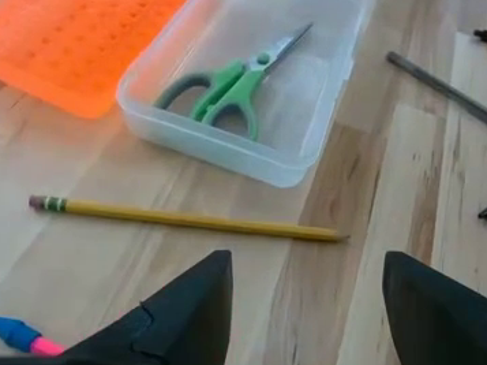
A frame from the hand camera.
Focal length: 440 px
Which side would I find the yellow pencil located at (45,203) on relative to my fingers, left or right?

left

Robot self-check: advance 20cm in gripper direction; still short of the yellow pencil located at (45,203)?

No.

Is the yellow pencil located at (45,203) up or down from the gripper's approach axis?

Down.

